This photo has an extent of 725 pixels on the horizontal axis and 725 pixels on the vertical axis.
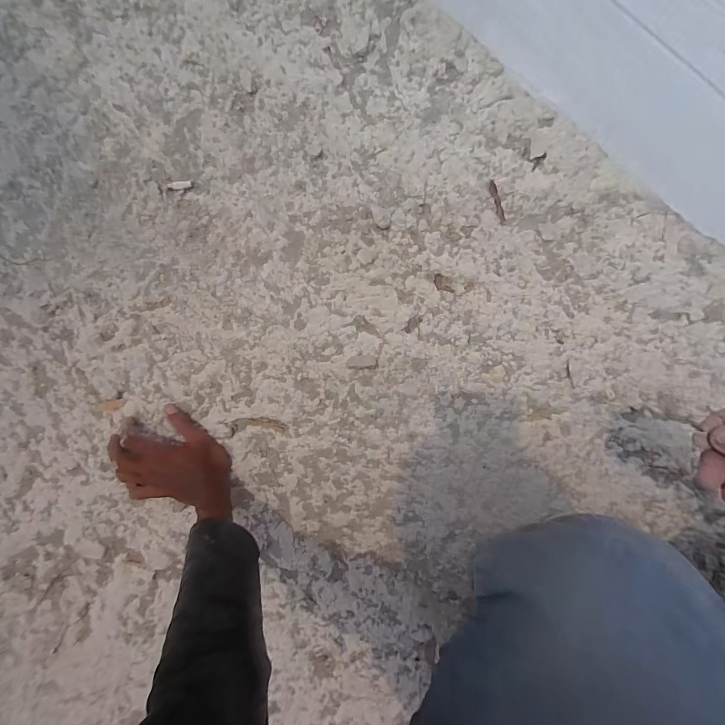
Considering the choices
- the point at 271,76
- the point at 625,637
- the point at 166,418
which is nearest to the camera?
the point at 625,637

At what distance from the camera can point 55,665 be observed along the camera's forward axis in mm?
586

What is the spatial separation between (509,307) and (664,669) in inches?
15.42

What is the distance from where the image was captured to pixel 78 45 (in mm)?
491

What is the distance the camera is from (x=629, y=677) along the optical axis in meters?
0.172

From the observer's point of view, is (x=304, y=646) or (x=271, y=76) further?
(x=304, y=646)

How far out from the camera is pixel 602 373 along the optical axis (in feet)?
1.618

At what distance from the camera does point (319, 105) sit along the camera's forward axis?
47.8 centimetres

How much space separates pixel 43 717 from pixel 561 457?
0.883 metres

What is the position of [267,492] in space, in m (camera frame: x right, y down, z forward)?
(-0.138, 0.187, 0.556)

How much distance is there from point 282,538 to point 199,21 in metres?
0.684

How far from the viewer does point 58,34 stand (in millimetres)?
491

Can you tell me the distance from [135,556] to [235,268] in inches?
17.67

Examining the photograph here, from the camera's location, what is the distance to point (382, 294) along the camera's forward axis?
19.99 inches

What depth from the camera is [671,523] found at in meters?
0.515

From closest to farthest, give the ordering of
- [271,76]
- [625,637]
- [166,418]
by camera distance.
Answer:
[625,637] < [271,76] < [166,418]

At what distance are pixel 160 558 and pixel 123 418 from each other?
0.699ft

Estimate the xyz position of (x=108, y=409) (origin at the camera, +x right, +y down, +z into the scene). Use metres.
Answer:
(-0.362, 0.067, 0.549)

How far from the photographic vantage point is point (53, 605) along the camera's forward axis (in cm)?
57.5

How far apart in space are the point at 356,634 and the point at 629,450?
0.462 m

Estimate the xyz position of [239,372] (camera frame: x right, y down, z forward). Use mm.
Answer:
(-171, 14, 537)

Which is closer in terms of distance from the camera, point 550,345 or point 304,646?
point 550,345

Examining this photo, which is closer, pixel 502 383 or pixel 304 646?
pixel 502 383
